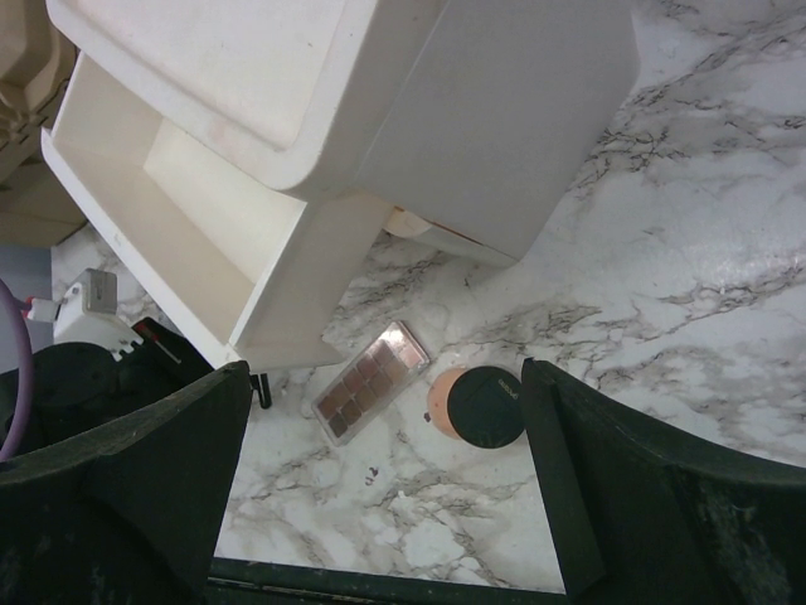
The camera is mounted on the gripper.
need to line the fingers up with the palette at (375,377), which way, left or right?

left

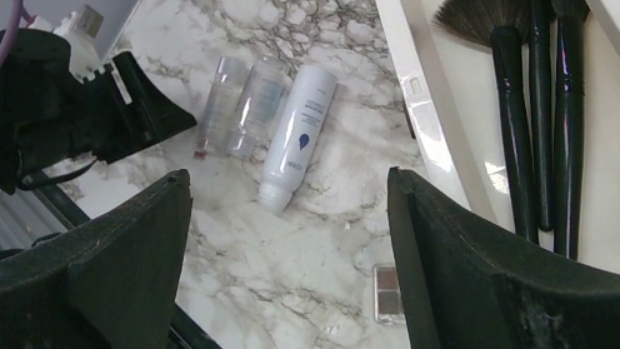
need to line the fingers up with the black-handled brush at (485,13), which way, left or right?

right

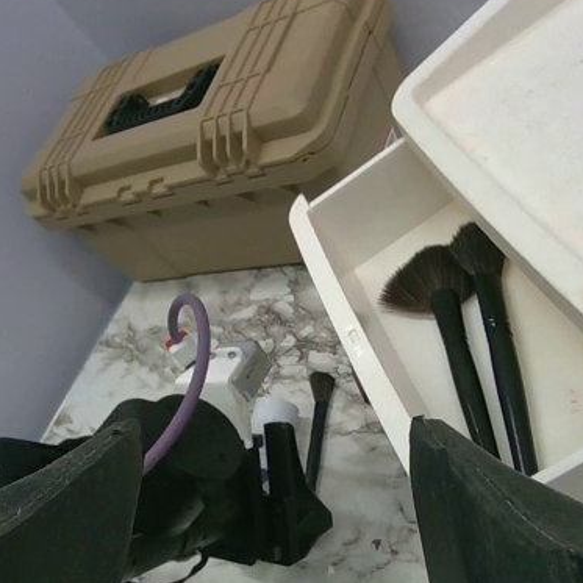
need to line the fingers up with the black-handled brush at (475,250), which way, left or right?

right

